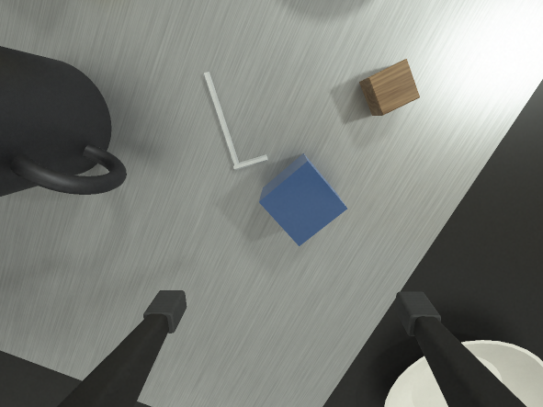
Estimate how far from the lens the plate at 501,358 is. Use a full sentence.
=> The distance between the lens and the plate at 501,358 is 263 mm.
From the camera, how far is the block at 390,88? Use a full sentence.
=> The camera depth at the block at 390,88 is 190 mm.
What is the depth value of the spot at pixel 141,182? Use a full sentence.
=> The camera is separated from the spot at pixel 141,182 by 239 mm.
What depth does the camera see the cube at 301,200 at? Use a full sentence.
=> The distance between the lens and the cube at 301,200 is 196 mm.
